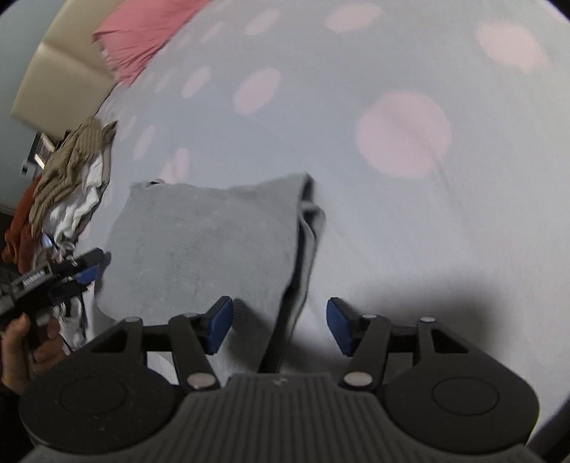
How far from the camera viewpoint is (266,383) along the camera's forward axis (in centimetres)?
5.4

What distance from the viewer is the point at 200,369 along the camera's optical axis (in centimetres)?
6.1

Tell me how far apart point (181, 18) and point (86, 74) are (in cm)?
64.0

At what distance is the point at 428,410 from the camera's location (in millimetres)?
41

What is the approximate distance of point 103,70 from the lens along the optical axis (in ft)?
2.934

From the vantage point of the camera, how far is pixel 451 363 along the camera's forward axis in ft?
0.182

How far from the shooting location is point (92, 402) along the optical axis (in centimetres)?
3.7

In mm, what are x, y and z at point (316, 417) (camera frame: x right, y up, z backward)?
(7, -34, -43)

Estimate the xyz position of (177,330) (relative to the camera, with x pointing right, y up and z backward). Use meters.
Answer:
(-0.035, -0.031, -0.083)

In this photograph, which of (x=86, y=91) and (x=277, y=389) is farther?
(x=86, y=91)

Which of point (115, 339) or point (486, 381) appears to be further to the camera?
point (115, 339)

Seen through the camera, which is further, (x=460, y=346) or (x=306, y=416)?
(x=460, y=346)

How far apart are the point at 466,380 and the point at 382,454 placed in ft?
0.109

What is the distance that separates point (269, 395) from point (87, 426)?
0.128 ft

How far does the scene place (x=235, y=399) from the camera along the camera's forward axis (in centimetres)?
4.7

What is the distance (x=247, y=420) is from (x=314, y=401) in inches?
0.59

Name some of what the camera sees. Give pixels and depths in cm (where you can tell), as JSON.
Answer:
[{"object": "grey garment", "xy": [206, 245]}, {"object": "pink-dotted bedsheet", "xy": [445, 220]}, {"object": "pink pillow", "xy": [142, 32], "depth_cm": 70.0}]

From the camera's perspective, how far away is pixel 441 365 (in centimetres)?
5.6
